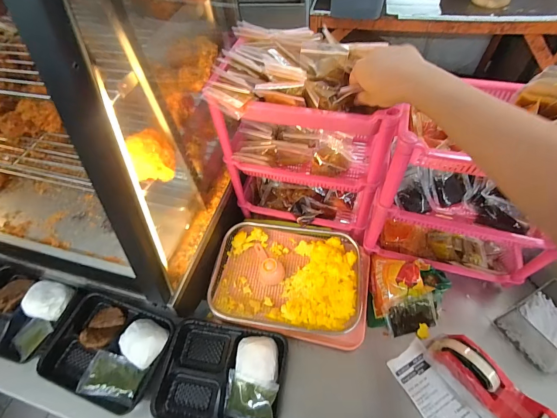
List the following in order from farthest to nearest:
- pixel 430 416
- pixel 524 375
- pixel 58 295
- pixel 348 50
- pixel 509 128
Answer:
pixel 58 295, pixel 524 375, pixel 430 416, pixel 348 50, pixel 509 128

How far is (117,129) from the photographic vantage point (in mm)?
317

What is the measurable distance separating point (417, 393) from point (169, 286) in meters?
0.46

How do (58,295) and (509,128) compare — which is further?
(58,295)

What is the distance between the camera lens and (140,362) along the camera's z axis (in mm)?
532

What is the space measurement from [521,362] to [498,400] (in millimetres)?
143

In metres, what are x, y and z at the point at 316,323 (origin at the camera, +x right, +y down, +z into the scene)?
(0.069, 0.210, 0.539)

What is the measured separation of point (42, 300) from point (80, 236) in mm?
159

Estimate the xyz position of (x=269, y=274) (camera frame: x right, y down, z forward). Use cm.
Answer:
(-1.9, 13.5, 60.8)

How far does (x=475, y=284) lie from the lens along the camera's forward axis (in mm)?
608

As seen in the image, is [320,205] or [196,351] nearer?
[196,351]

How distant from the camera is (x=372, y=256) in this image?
63.4 cm

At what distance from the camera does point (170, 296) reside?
49.1 cm

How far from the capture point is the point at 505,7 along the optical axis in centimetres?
141.9

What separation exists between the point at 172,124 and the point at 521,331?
68.6 centimetres

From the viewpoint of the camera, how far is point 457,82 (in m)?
0.31

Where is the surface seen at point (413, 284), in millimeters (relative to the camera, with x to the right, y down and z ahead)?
(245, 137, 536)

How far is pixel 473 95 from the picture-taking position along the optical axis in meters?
0.30

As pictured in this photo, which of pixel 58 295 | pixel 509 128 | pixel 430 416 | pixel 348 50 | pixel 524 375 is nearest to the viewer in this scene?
pixel 509 128

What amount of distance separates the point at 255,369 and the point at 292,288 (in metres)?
0.17

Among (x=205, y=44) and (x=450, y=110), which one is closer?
(x=450, y=110)

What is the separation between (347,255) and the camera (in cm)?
61.1

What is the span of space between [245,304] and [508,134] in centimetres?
50.7
